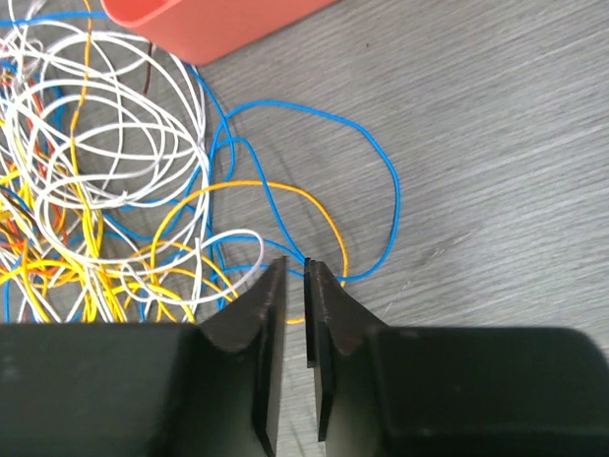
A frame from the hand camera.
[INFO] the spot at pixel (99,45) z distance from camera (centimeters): 22.5
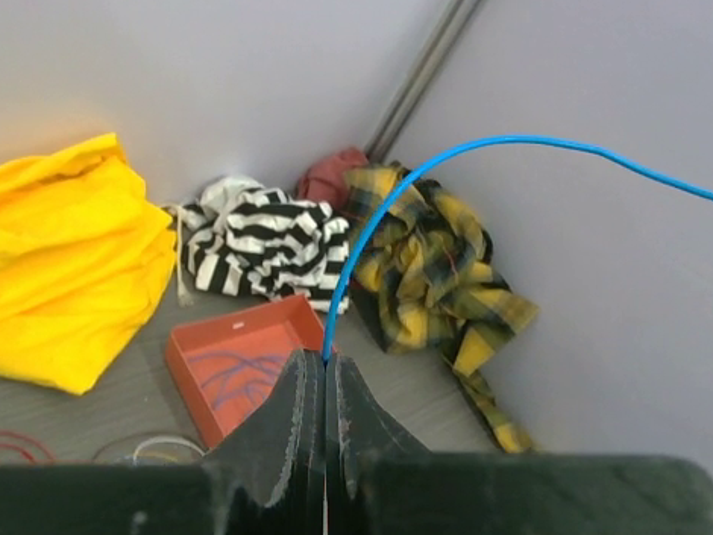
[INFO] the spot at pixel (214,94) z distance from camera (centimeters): 71.1
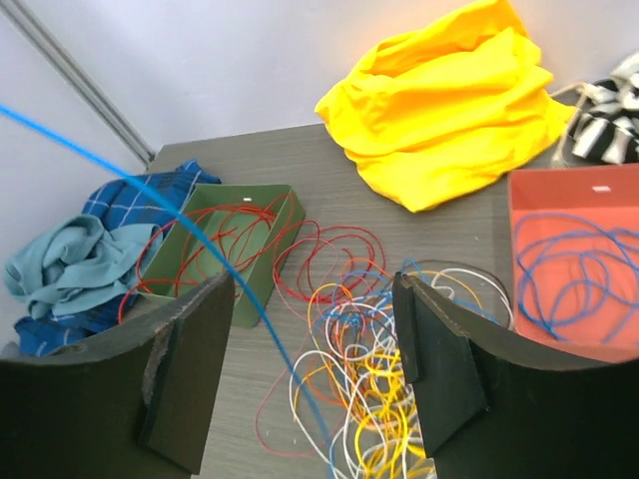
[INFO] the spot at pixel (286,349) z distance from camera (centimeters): 47.4
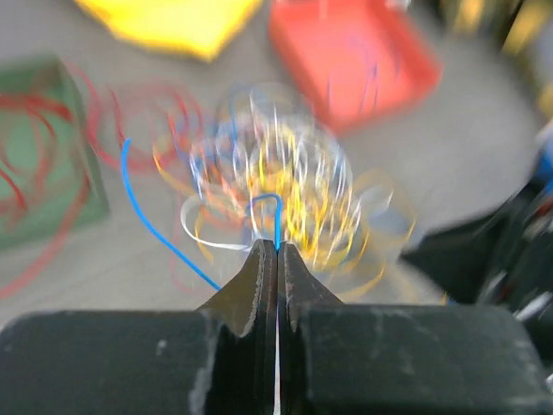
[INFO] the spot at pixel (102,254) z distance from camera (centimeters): 43.6
